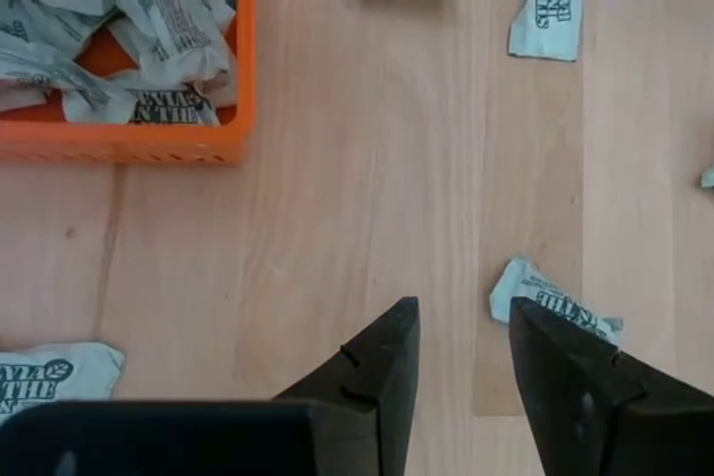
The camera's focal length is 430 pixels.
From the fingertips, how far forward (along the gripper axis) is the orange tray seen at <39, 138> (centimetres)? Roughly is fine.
About 2 centimetres, forward only.
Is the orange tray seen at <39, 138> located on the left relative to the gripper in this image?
Yes
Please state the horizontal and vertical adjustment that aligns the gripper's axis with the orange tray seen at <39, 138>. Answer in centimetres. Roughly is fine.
Move the gripper 11 centimetres left and 4 centimetres up.
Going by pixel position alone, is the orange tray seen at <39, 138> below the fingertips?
No.
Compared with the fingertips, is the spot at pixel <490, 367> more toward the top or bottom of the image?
The spot at pixel <490, 367> is closer to the bottom edge than the fingertips.
